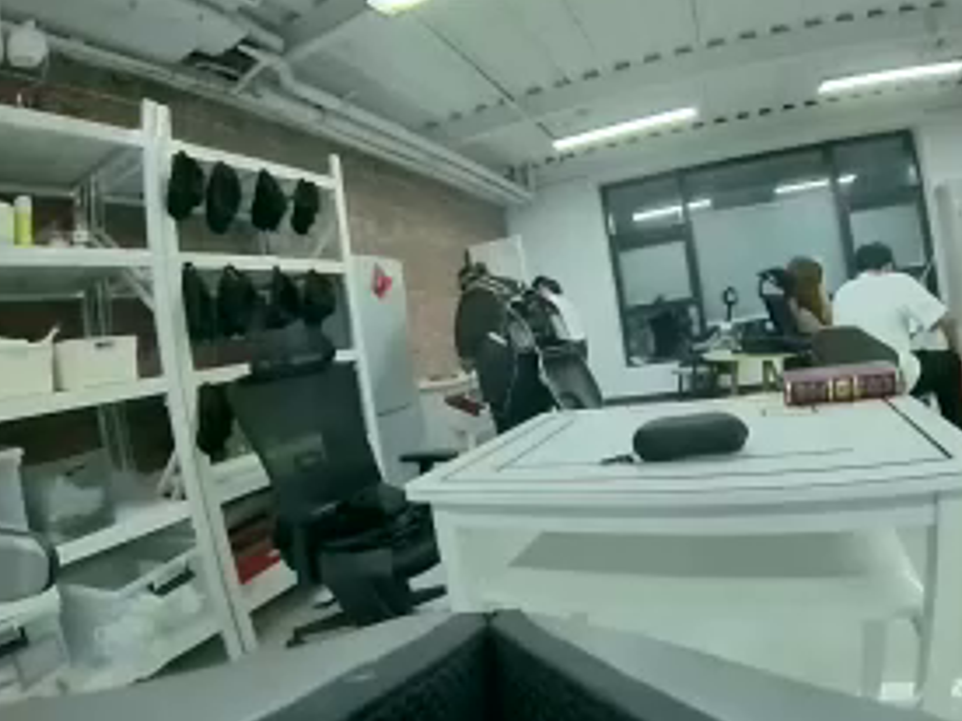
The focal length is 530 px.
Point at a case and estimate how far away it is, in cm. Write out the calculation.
Location: (687, 432)
Edges: (633, 443), (748, 430)
Size in pixels = sqrt((748 - 633)^2 + (443 - 430)^2) = 116 px
True size: about 16.6 cm
Depth = focal length * true size / size in pixels = 530 * 16.6 / 116 = 75.8 cm
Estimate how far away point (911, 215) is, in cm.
450.6
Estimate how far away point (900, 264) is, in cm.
460.9
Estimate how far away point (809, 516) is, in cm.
56.9
